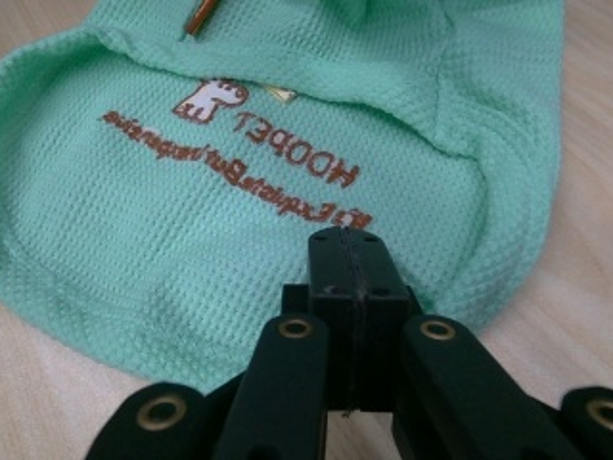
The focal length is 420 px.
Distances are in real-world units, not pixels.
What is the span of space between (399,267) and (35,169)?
0.107 meters

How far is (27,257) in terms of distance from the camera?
0.104 metres

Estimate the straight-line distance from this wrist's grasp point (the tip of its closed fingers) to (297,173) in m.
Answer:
0.024

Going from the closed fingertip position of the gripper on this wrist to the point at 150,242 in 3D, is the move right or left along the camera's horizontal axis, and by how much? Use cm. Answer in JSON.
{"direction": "left", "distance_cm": 4.6}

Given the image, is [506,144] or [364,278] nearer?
[364,278]

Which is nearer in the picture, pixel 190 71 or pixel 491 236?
pixel 491 236

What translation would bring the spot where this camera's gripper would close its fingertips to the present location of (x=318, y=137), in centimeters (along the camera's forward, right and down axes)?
(0.8, -0.4, -3.3)

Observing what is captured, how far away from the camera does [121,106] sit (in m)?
0.131

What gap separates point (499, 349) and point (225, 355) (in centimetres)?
6.8

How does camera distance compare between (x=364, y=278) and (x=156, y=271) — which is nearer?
(x=364, y=278)

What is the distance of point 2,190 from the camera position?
4.52 inches

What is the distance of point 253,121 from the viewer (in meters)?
0.125

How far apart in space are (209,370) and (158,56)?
0.105 m

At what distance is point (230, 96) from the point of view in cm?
13.4

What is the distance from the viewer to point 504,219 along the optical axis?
9.8cm

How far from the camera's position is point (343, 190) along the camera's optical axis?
0.363 ft

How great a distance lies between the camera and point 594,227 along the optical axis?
11.8 centimetres

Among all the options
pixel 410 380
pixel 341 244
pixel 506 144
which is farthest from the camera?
pixel 506 144

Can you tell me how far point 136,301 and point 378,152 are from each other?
2.93 inches

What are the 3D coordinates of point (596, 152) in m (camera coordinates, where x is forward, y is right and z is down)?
(0.129, 0.090, -0.024)

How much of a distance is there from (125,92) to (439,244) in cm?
10.9

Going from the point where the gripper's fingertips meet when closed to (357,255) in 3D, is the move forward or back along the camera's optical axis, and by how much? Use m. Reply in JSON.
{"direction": "back", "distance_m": 0.028}

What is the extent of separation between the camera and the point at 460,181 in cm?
11.2

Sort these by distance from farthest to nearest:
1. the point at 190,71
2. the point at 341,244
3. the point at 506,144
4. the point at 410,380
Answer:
the point at 190,71 → the point at 506,144 → the point at 341,244 → the point at 410,380

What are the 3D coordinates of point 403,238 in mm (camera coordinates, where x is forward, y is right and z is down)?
(102, 24, 2)

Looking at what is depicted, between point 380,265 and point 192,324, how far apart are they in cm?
4.5

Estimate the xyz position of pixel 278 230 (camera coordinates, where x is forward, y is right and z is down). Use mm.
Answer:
(105, -7, 0)
